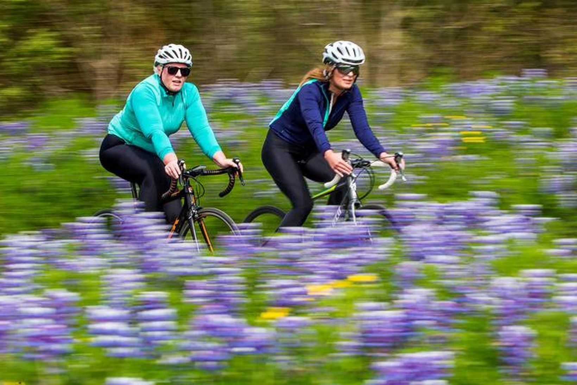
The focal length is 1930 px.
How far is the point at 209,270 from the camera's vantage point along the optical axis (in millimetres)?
11523

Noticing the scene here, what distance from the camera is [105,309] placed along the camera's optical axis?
34.1 feet

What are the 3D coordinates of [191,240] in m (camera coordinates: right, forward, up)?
(-0.72, 14.41, -0.35)

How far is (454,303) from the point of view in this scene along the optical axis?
10.3 meters

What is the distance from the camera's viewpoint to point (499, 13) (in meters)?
30.3

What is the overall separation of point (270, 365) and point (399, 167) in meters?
4.81

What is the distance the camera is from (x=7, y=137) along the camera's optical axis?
72.2 ft

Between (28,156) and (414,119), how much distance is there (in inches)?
165

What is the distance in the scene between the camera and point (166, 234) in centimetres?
1290

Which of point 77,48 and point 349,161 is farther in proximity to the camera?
point 77,48

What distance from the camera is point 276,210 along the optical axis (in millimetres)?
15523

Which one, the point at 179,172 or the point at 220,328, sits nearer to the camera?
the point at 220,328

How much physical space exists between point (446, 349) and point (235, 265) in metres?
2.57

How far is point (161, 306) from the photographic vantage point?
1052cm

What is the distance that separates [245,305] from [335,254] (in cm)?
110

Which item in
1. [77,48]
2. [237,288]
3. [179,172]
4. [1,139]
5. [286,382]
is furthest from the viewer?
[77,48]

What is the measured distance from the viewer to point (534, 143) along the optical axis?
18.6m

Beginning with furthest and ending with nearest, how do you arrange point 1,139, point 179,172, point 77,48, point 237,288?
point 77,48 > point 1,139 > point 179,172 > point 237,288

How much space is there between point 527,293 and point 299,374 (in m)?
1.60

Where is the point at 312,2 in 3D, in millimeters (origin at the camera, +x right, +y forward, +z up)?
(366, 28906, 2841)

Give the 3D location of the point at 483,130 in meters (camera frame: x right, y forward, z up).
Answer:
(1.99, 19.70, 0.63)

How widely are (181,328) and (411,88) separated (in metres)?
16.1

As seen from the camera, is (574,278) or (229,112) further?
(229,112)
